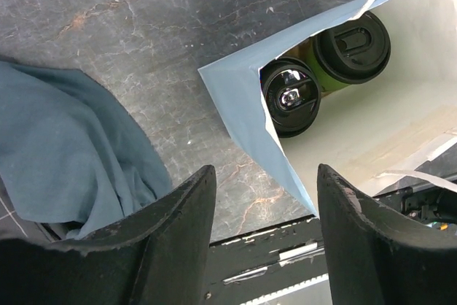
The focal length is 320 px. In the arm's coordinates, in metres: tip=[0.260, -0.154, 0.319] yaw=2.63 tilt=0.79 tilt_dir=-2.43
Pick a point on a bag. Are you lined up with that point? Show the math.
Bag: at (394, 119)
Going straight down, the gripper lands at: (194, 113)
Offset right in the picture ≈ 0.177 m
Offset up in the picture ≈ 0.004 m
Picture right, in the arm's axes = (cos(yaw), sin(yaw)) = (cos(2.63), sin(2.63)) = (-0.872, 0.490)
Picture up, in the arm's axes = (-sin(yaw), cos(yaw)) = (-0.490, -0.872)
Move = offset right × picture right + offset up × picture up = 0.177 × (-0.872, 0.490) + 0.004 × (-0.490, -0.872) = (-0.156, 0.083) m
Target = tip + move = (0.260, -0.154) + (-0.156, 0.083) = (0.104, -0.071) m
Distance to move = √((-0.156)² + 0.083²) = 0.177 m
Lined up (within 0.02 m)? 0.177 ≥ 0.02, so no
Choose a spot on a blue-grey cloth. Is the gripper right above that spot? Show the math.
Blue-grey cloth: at (74, 157)
Going straight down, the gripper lands at: (194, 113)
Offset right in the picture ≈ -0.127 m
Offset up in the picture ≈ -0.029 m
Picture right, in the arm's axes = (cos(yaw), sin(yaw)) = (cos(2.63), sin(2.63)) = (-0.872, 0.490)
Picture up, in the arm's axes = (-sin(yaw), cos(yaw)) = (-0.490, -0.872)
Move = offset right × picture right + offset up × picture up = -0.127 × (-0.872, 0.490) + (-0.029) × (-0.490, -0.872) = (0.125, -0.037) m
Target = tip + move = (0.260, -0.154) + (0.125, -0.037) = (0.385, -0.191) m
Distance to move = √(0.125² + (-0.037)²) = 0.130 m
Lined up (within 0.02 m)? 0.130 ≥ 0.02, so no
